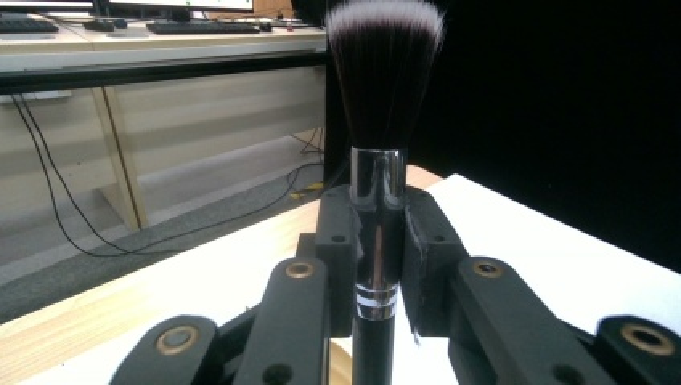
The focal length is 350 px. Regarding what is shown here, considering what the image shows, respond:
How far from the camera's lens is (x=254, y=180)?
1.890 m

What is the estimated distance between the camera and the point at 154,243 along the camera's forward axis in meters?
1.416

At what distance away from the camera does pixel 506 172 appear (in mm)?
1059

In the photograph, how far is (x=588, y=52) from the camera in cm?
80.9

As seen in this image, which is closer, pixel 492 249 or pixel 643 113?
pixel 492 249

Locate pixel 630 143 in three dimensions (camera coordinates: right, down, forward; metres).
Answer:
(0.667, -0.113, 0.795)

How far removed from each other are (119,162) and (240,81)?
57.3 cm

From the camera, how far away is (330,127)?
56.39 inches

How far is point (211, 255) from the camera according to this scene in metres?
0.441

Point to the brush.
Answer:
(378, 199)

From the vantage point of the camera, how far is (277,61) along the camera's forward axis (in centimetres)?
111.9

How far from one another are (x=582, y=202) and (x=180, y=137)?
1.392 m

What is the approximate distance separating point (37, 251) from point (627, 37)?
1.852 m

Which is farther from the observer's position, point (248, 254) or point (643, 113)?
point (643, 113)

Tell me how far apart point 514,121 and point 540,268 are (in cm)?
67.8

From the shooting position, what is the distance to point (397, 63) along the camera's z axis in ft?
0.254

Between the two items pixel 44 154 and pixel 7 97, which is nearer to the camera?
pixel 7 97

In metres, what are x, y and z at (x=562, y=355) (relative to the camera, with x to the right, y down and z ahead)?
(0.032, 0.023, 0.050)
